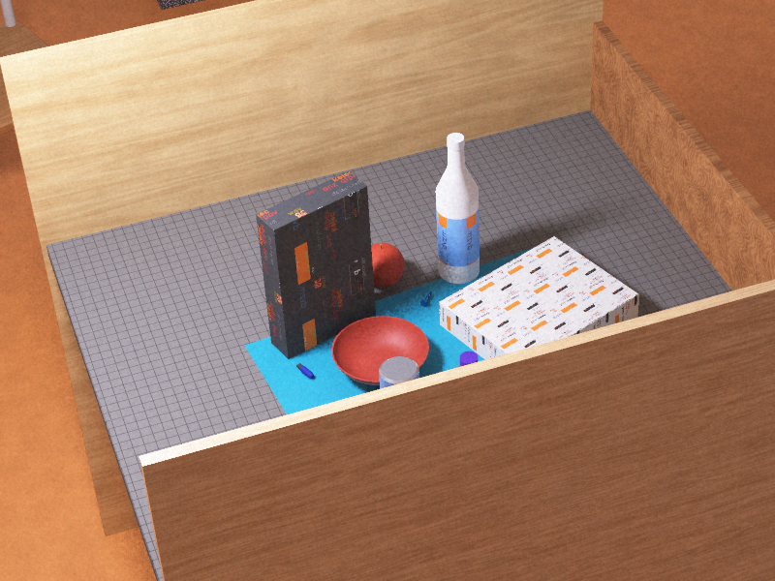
Query: I need to know: is the bottle @ (457, 217) over 6.3 m from the camera? True or false?
Result: false
Query: Distance, pixel (397, 185) to the bowl @ (377, 346) (m)? Just the number.
Result: 0.47
Query: camera to pixel (316, 172) longer than camera to the box @ (317, 263)? True or false?
Result: true
Query: How far does the camera sit from pixel (575, 310) (m)? Just the number.
Result: 3.14
